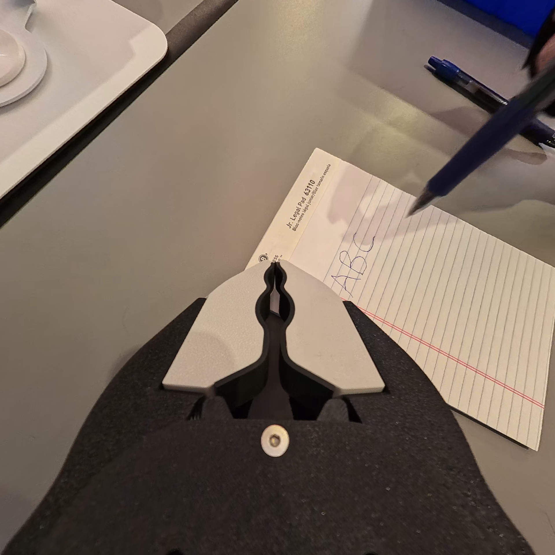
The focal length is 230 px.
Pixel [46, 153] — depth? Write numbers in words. six inches
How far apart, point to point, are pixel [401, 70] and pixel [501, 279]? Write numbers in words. eight inches
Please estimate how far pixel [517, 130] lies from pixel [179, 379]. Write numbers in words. six inches
